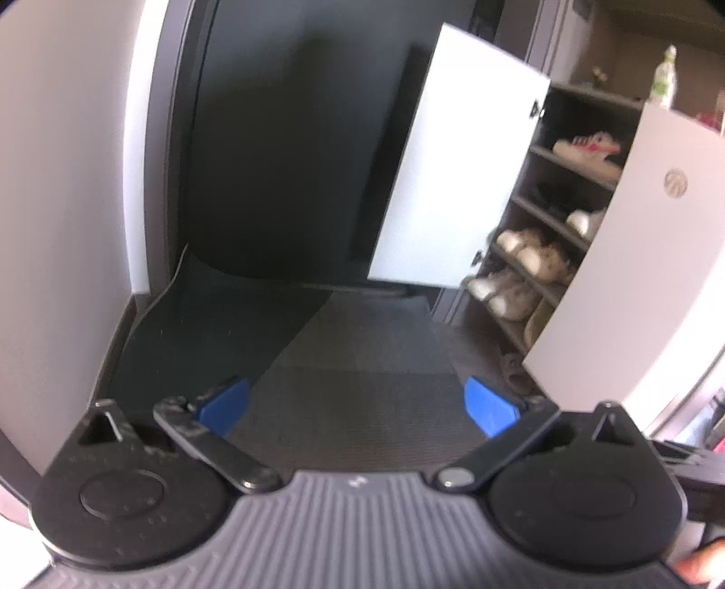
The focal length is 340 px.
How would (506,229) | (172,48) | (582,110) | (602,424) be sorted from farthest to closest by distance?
(506,229) → (582,110) → (172,48) → (602,424)

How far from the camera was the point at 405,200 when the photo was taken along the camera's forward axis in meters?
0.92

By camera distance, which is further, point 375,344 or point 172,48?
point 375,344

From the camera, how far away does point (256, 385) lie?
0.80 m

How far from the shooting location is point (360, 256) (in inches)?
49.07

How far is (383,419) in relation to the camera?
0.83 m

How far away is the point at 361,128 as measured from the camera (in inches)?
37.87

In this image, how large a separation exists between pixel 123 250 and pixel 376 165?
0.81m

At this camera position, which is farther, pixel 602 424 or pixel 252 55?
pixel 252 55

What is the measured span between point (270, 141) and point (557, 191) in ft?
3.02

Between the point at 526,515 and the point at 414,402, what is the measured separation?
901mm

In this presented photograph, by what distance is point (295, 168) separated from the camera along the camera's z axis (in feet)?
3.30

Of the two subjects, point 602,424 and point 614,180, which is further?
point 614,180

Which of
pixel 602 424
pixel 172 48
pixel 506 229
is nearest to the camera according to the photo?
pixel 602 424

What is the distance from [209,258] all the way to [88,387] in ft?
2.29

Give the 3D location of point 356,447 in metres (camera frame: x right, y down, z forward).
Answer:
(-0.013, 0.340, 0.741)

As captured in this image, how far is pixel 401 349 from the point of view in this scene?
3.551ft

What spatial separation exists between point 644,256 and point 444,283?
27.00 inches

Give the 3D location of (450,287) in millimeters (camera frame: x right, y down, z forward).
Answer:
(307, -54, 1153)

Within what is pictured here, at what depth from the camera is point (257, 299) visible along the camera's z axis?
1065mm

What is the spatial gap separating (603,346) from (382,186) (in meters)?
0.84

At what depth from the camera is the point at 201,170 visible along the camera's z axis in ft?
3.07

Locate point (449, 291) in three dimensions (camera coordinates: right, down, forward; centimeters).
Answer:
(32.4, -4.1, 123.3)
